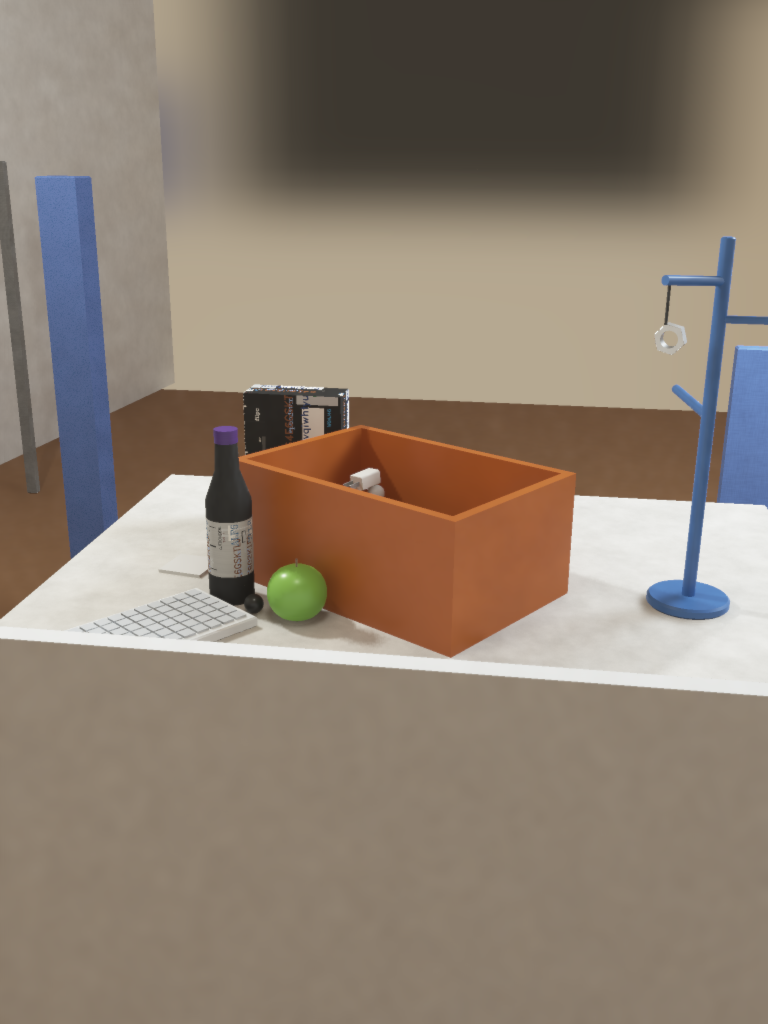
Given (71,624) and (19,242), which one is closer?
(71,624)

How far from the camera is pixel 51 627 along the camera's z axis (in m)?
1.288

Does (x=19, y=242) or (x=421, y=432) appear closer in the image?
(x=19, y=242)

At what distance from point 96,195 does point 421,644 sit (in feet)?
15.203

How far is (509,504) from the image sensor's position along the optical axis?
1.243 m

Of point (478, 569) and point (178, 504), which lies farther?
point (178, 504)

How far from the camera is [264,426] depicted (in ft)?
5.219

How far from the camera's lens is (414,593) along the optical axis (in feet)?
4.045

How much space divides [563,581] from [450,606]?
25.1 centimetres

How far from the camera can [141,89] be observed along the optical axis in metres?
5.625

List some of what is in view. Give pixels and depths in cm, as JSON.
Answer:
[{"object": "nut", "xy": [663, 345], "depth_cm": 121.4}, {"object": "bottle", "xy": [229, 524], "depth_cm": 131.8}]

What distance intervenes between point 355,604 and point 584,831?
22.70 inches

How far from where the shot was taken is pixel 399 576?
4.077 feet

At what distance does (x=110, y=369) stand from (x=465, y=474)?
14.590ft

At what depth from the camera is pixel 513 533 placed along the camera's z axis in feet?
4.149

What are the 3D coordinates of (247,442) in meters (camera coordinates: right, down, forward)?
(-0.212, -0.108, 1.604)

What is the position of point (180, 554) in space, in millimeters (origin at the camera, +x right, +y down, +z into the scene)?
(-298, 62, 1516)

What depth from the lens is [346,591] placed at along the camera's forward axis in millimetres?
1311
